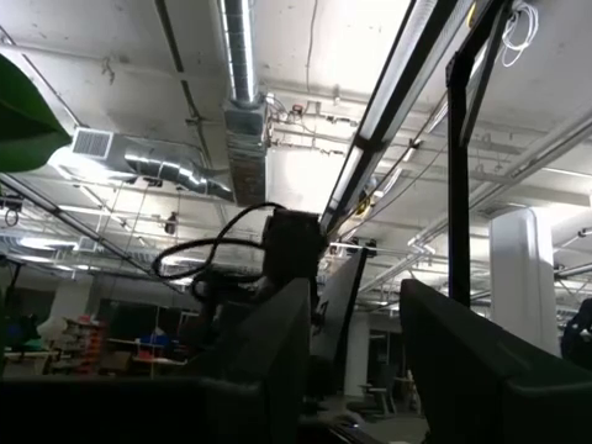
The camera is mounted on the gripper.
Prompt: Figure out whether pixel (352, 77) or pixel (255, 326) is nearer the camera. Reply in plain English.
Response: In this photo, of pixel (255, 326) and pixel (352, 77), the one closer to the camera is pixel (255, 326).

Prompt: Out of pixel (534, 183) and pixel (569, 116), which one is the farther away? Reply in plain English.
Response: Of pixel (534, 183) and pixel (569, 116), the one farther from the camera is pixel (534, 183).

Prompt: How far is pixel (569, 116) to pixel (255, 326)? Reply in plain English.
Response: The actual distance between pixel (569, 116) and pixel (255, 326) is close to 3.20 meters.

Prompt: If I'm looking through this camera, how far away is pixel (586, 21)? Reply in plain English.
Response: The camera sees pixel (586, 21) at a depth of 1.99 meters.

